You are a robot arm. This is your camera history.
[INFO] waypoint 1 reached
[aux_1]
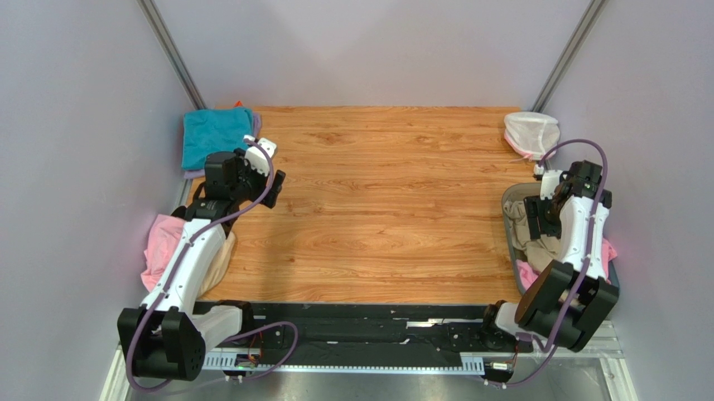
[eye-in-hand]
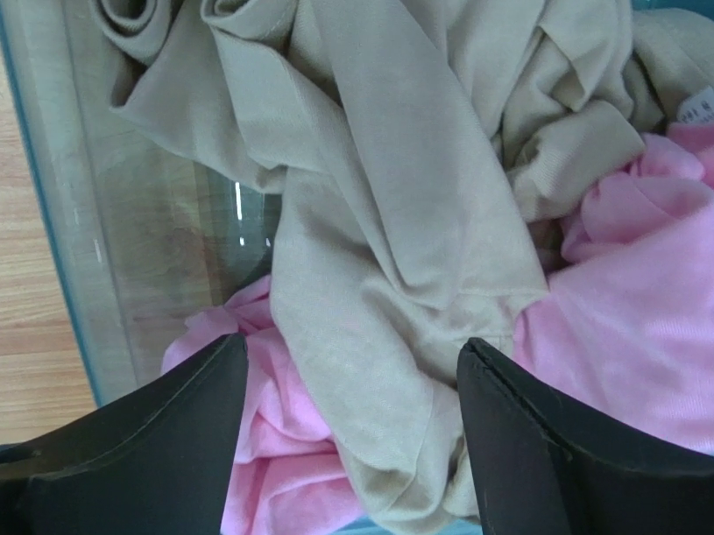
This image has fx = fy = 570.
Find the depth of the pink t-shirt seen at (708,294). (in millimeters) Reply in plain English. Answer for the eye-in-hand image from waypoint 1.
The camera sees the pink t-shirt seen at (708,294) at a depth of 180 millimetres.

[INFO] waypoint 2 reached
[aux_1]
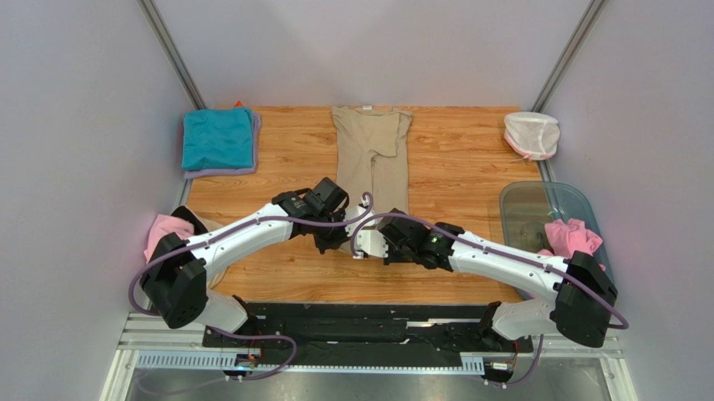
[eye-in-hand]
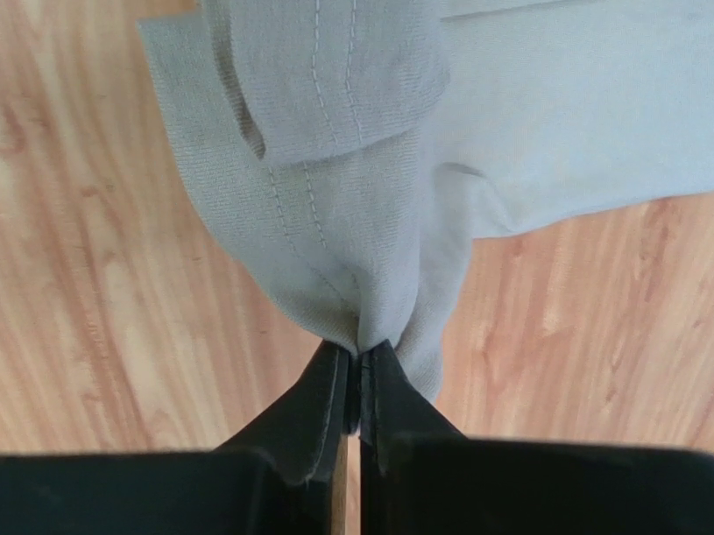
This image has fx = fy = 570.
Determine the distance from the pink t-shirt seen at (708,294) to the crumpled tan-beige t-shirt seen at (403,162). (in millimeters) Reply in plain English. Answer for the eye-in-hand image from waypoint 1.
The actual distance between the pink t-shirt seen at (708,294) and the crumpled tan-beige t-shirt seen at (403,162) is close to 107 millimetres.

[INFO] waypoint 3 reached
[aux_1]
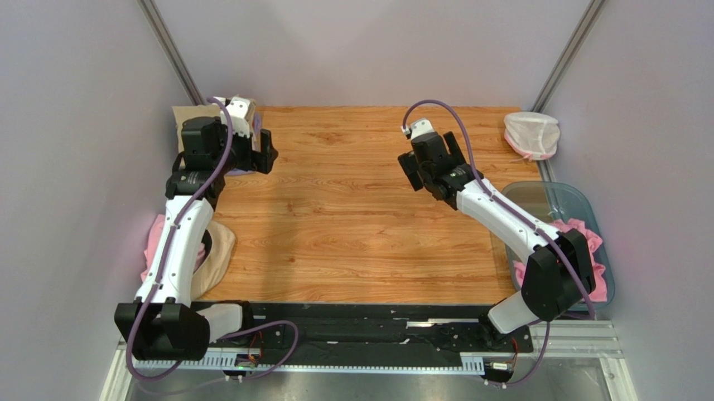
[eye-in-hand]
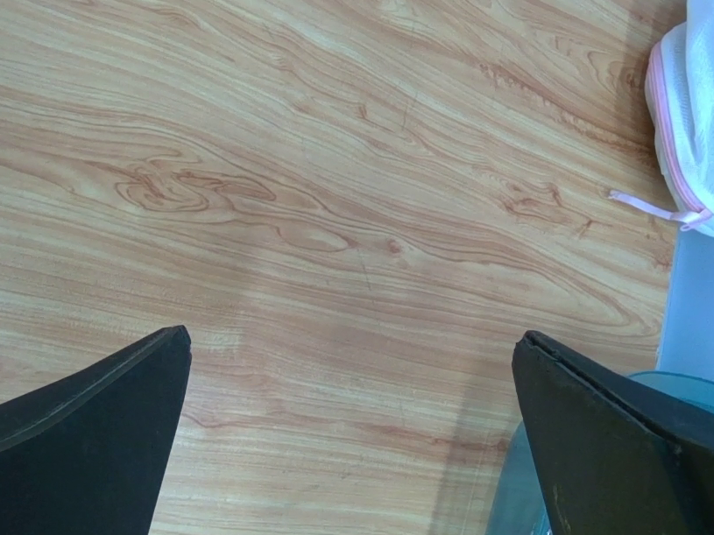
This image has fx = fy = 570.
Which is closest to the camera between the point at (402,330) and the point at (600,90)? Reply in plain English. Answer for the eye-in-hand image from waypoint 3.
The point at (402,330) and the point at (600,90) differ in depth, and the closer of them is the point at (402,330).

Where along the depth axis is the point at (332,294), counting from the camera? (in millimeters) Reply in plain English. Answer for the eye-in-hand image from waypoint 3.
The point at (332,294) has a depth from the camera of 332 millimetres.

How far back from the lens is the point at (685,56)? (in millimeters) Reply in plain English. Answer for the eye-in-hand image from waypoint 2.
Measured from the camera, the point at (685,56) is 277 millimetres away.

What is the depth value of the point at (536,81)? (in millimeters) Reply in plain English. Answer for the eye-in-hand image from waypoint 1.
The range from the camera to the point at (536,81) is 195 millimetres.

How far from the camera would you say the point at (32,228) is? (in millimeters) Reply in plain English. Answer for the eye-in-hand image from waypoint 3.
The distance from the camera to the point at (32,228) is 263 millimetres.

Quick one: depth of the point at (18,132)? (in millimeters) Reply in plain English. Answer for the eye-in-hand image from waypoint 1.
The scene depth at the point at (18,132) is 214 millimetres.

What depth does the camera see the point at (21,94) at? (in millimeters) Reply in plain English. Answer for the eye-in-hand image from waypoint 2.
The photo places the point at (21,94) at a depth of 162 millimetres.

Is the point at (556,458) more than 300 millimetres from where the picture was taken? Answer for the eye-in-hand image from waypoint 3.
No.

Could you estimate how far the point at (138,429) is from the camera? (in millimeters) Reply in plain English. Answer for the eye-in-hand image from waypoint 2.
By my estimate, the point at (138,429) is 235 millimetres from the camera.

